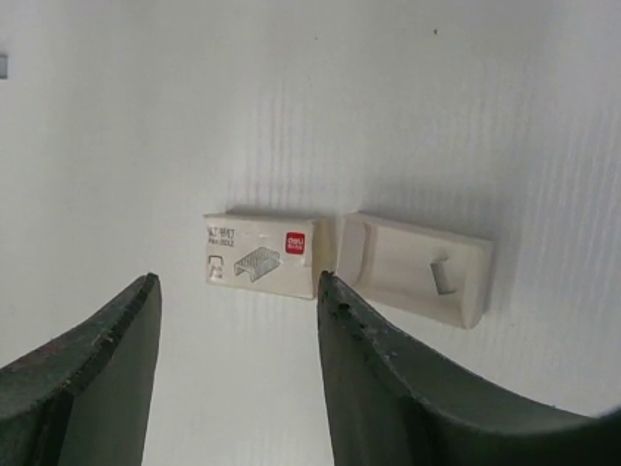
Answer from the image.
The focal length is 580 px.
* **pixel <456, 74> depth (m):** 0.20
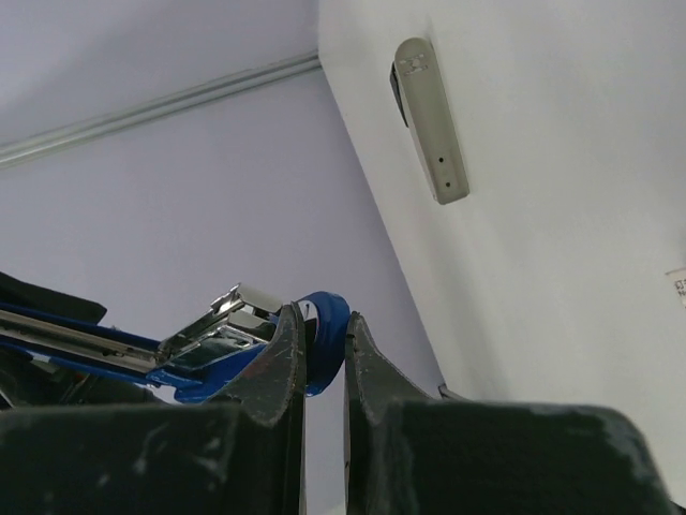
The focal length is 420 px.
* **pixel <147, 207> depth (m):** 0.84
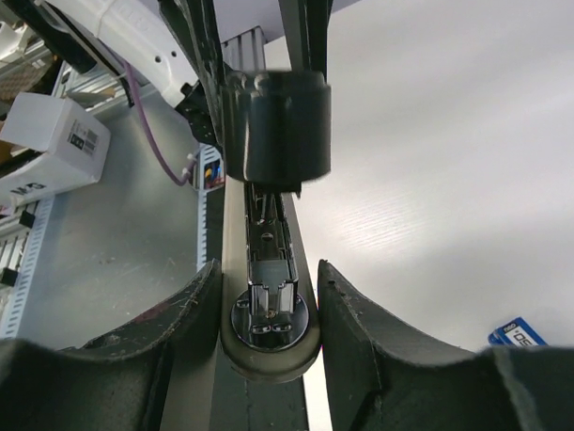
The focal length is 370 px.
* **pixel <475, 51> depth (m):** 0.49
